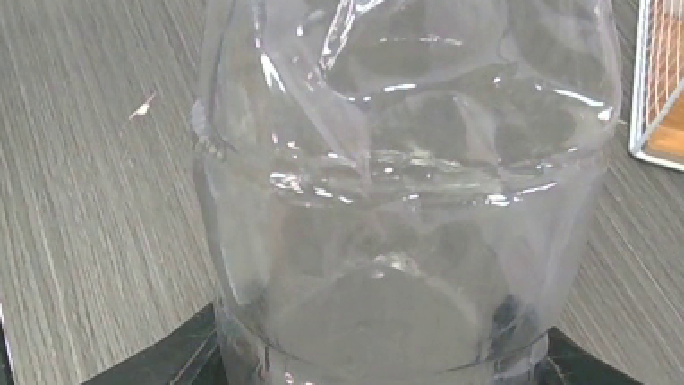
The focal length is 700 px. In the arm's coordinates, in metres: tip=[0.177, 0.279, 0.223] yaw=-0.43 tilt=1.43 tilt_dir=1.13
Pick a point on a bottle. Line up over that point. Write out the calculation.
Bottle: pixel (409, 97)
Spot straight below the gripper: (376, 307)
Gap right in the image ≈ -0.003 m
Gap up in the image ≈ -0.011 m, ignoring height (the point only appears above the landing spot because of the viewpoint)
Image right, in the arm's axes = (cos(yaw), sin(yaw)) = (cos(-0.43), sin(-0.43)) = (0.909, -0.417)
Image up, in the arm's axes = (-sin(yaw), cos(yaw)) = (0.417, 0.909)
Move = gap right * image right + gap up * image up = -0.003 * (0.909, -0.417) + (-0.011) * (0.417, 0.909) = (-0.007, -0.009) m
New position = tip + move = (0.177, 0.279) + (-0.007, -0.009) = (0.170, 0.270) m
Distance to move = sqrt((-0.007)^2 + (-0.009)^2) = 0.011 m
Already lined up (within 0.02 m)? 0.011 < 0.02, so yes
